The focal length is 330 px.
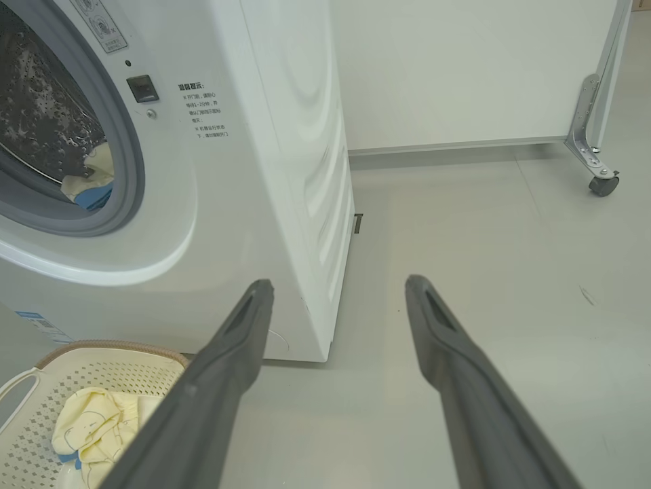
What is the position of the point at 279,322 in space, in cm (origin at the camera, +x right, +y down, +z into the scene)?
(-6.5, 10.9, 46.8)

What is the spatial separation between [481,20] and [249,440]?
861 millimetres

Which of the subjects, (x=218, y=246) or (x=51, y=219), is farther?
(x=51, y=219)

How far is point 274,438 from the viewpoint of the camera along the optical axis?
502 mm

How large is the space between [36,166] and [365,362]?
0.592 metres

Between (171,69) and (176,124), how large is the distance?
0.045 metres

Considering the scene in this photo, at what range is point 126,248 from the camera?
44.4 centimetres

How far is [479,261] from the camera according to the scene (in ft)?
2.137

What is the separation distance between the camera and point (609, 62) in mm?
629

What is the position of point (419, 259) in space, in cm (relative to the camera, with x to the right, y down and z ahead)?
(19.5, 3.3, 68.6)

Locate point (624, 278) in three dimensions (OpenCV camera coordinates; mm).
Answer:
(536, 62, 557)

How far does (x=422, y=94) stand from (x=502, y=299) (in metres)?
0.477

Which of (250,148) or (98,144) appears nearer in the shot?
(250,148)

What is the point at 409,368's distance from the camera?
0.530m

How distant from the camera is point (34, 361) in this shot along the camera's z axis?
685 millimetres

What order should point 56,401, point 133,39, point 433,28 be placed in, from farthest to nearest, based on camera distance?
1. point 433,28
2. point 56,401
3. point 133,39

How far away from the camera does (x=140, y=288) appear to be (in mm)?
468

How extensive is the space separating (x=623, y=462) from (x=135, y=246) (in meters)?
0.684

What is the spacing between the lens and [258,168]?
299 millimetres

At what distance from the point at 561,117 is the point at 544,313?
0.481 m

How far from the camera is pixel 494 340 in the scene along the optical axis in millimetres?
533

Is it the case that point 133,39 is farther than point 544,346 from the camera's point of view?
No

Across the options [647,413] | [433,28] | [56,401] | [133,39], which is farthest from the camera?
[433,28]
